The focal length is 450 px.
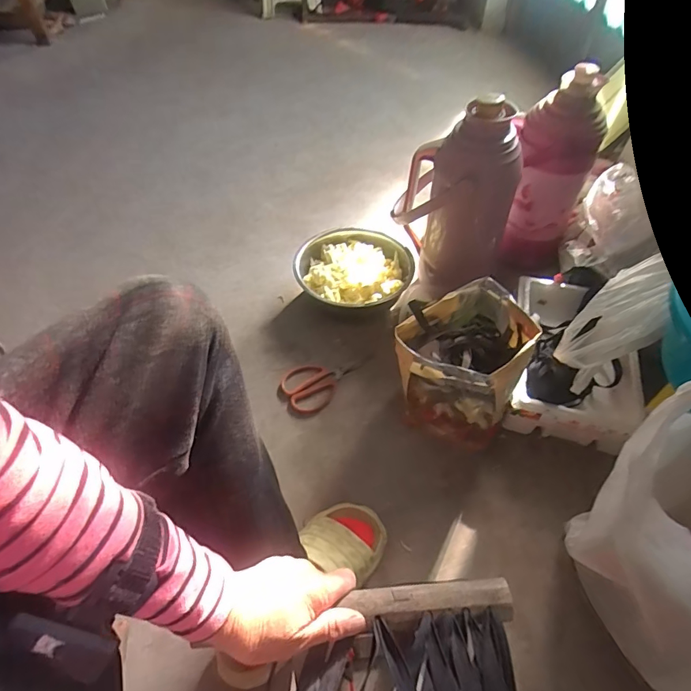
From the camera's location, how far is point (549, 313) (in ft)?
2.967

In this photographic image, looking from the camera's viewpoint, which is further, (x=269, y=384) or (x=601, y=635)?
(x=269, y=384)

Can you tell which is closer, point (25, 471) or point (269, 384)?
point (25, 471)

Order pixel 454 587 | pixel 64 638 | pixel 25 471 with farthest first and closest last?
pixel 454 587 → pixel 64 638 → pixel 25 471

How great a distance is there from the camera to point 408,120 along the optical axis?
1.429 meters

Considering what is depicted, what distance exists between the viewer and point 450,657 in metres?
0.360

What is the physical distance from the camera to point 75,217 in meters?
1.161

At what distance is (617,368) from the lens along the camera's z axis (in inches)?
30.12

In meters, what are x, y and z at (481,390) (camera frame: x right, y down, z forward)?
(0.187, 0.061, 0.612)

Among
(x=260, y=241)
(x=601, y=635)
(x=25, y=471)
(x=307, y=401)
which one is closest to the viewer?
(x=25, y=471)

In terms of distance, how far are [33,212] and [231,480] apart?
45.51 inches

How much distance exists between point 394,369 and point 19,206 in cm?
110.7

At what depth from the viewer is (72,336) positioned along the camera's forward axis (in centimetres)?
34.7

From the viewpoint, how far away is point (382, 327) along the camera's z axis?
2.882 ft

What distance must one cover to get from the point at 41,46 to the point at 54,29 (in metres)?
0.342

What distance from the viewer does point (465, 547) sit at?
659 mm

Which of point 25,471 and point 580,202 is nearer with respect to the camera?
point 25,471

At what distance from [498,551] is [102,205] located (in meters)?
1.146

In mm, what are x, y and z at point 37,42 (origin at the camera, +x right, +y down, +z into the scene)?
(-1263, -1240, 1826)

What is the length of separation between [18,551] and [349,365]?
2.080 ft

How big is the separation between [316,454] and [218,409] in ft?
1.242

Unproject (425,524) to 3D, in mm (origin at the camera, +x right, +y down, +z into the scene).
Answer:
(123, 273, 679)

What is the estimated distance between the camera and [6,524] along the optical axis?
0.770 feet
